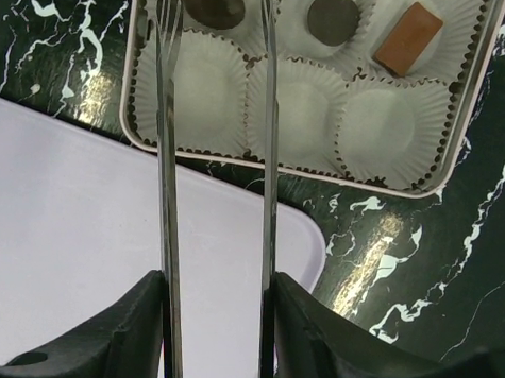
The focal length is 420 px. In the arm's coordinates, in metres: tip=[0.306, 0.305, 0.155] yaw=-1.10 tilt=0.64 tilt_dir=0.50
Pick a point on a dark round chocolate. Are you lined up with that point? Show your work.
Dark round chocolate: pixel (214, 3)
Spot straight below the gripper: (224, 207)
Error right in the image ≈ -0.004 m
Error up in the image ≈ 0.121 m
Image right, in the arm's axes = (cos(yaw), sin(yaw)) = (cos(-1.10), sin(-1.10)) = (0.454, -0.891)
Image up, in the arm's axes = (-sin(yaw), cos(yaw)) = (0.891, 0.454)
Move = error right * image right + error up * image up = -0.004 * (0.454, -0.891) + 0.121 * (0.891, 0.454) = (0.106, 0.058) m
Target = tip + move = (0.306, 0.305) + (0.106, 0.058) = (0.412, 0.363) m
Length of the move = sqrt(0.106^2 + 0.058^2) = 0.121 m
Lined up (within 0.02 m)? 0.121 >= 0.02, so no
